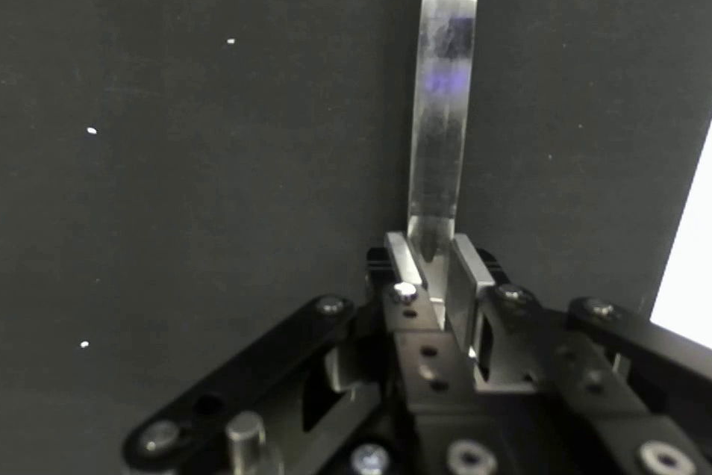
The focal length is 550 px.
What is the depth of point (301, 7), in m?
0.17
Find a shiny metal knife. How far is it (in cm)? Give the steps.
Position in the image: (441, 131)
Opposite edges: (412, 126), (465, 130)
Apparent size = √((465 − 412)² + (130 − 126)²) = 53 px
True size ≈ 1.5 cm
Depth = focal length × true size ÷ apparent size = 550 × 1.5 ÷ 53 = 15.6 cm
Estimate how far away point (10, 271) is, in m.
0.20
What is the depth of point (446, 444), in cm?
7.7
